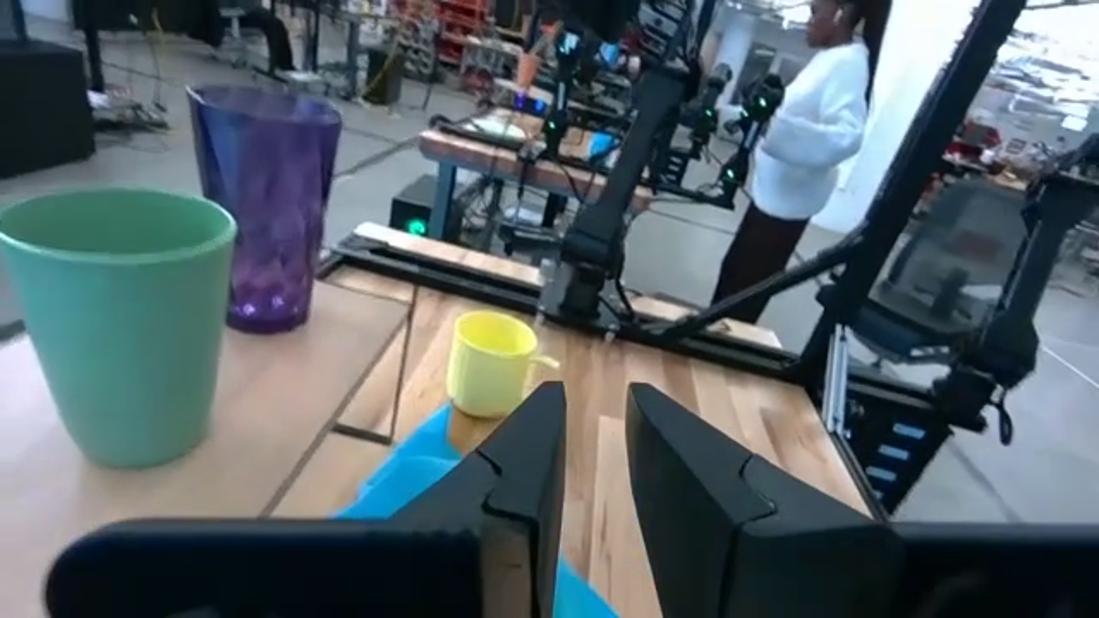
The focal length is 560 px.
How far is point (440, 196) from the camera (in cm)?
192.7
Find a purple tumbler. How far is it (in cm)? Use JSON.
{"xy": [265, 131], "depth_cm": 32.2}
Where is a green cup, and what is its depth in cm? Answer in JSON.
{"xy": [146, 302], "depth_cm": 22.3}
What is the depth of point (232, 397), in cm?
33.4
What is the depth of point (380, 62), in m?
5.59
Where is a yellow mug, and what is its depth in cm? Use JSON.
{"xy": [509, 357], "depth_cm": 56.4}
